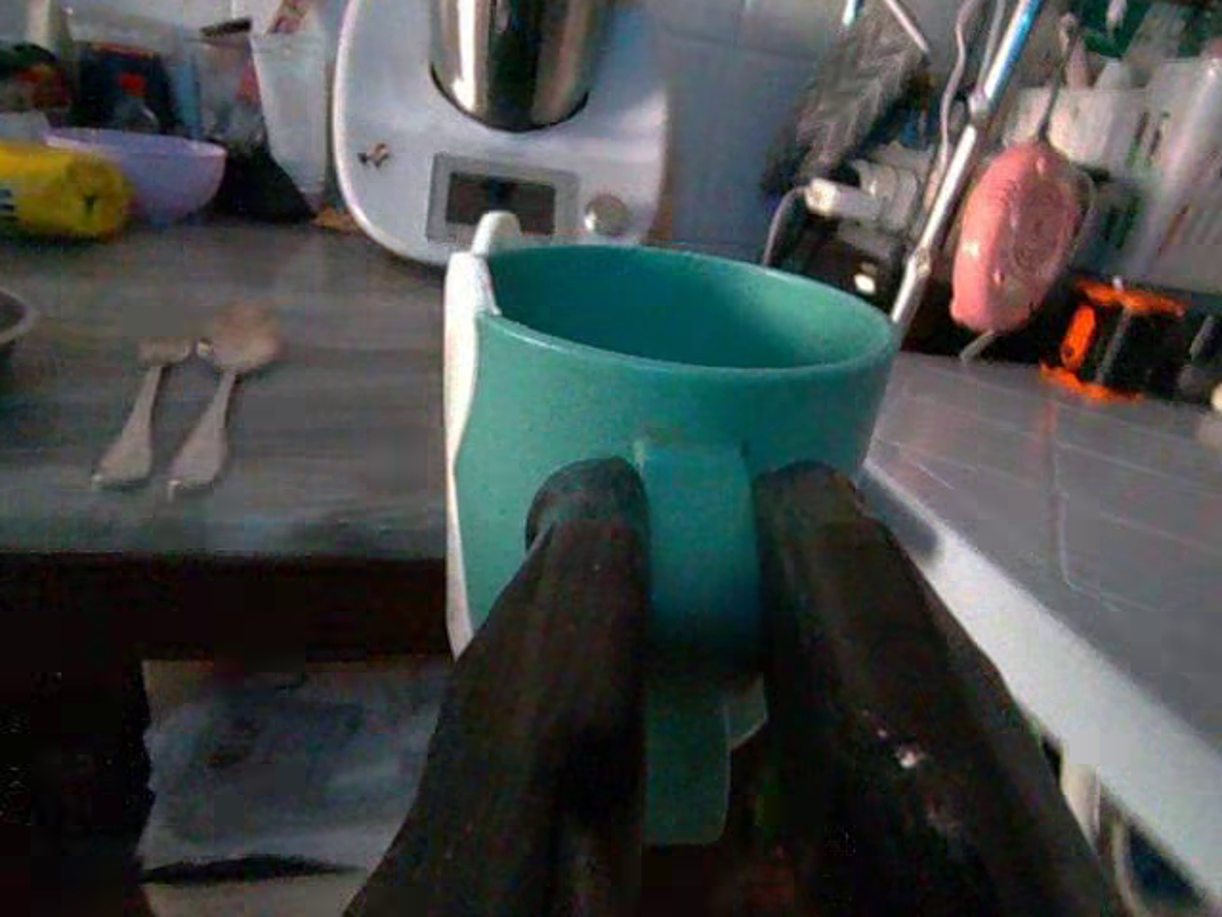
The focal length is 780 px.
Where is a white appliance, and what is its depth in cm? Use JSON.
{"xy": [422, 170], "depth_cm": 64.6}
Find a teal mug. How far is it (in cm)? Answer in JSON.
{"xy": [707, 371], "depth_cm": 10.1}
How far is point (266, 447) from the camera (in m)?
0.330
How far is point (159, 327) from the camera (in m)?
0.438
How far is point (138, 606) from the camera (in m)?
0.287
